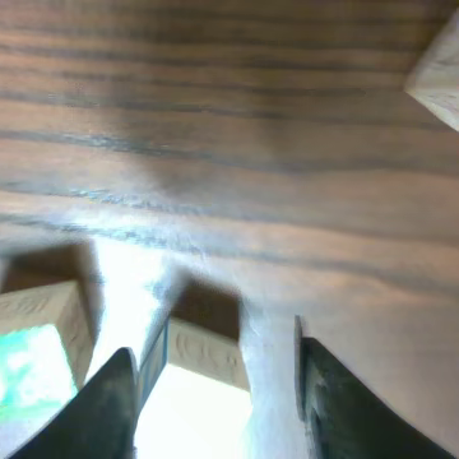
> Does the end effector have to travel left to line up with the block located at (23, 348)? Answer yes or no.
yes
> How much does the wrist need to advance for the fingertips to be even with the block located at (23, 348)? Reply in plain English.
Along the gripper's pointing direction, the block located at (23, 348) lies ahead of the fingertips by 2.2 cm.
